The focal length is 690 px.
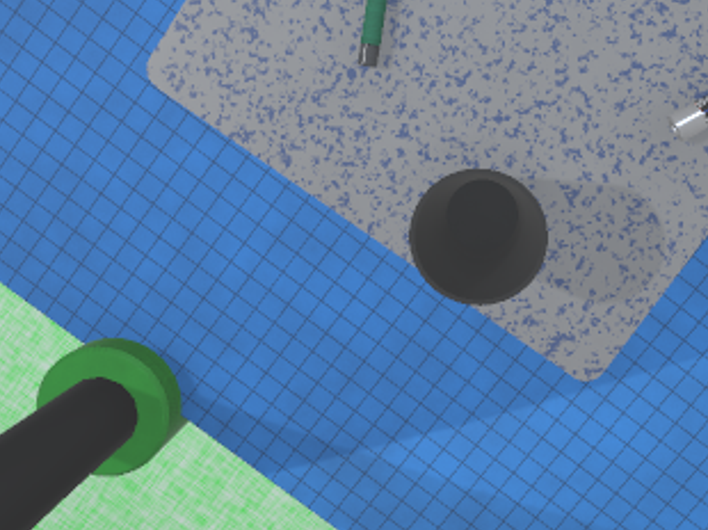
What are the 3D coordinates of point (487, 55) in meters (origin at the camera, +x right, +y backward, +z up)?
(0.085, -0.420, 0.134)

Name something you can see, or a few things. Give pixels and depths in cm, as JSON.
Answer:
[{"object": "cup", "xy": [478, 236], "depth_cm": 44.4}]

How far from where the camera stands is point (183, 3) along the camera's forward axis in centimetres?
45.5

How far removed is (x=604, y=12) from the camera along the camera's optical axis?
0.398 m

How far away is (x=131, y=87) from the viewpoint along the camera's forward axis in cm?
47.5

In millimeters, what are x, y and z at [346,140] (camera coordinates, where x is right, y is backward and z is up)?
(-4, -452, 83)

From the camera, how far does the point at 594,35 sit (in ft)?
1.319

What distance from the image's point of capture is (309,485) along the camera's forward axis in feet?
1.688

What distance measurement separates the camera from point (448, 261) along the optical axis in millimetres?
412

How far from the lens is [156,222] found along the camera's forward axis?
1.618 ft

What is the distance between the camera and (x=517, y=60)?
416 millimetres
